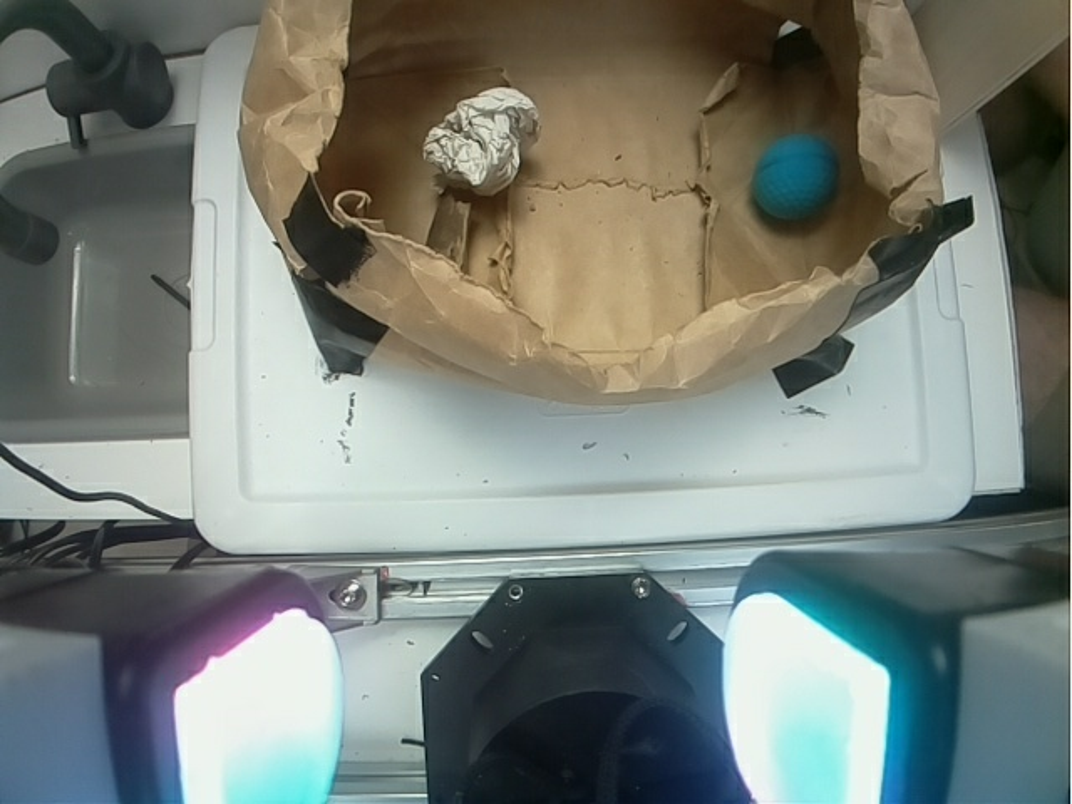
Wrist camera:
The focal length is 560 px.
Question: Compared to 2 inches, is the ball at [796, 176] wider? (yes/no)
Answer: No.

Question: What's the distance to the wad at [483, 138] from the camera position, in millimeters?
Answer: ~247 millimeters.

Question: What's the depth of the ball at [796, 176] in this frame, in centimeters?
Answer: ~26.3 centimeters.

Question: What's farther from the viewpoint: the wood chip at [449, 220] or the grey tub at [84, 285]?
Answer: The grey tub.

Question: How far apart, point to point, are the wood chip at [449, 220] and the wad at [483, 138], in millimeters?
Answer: ~44 millimeters.

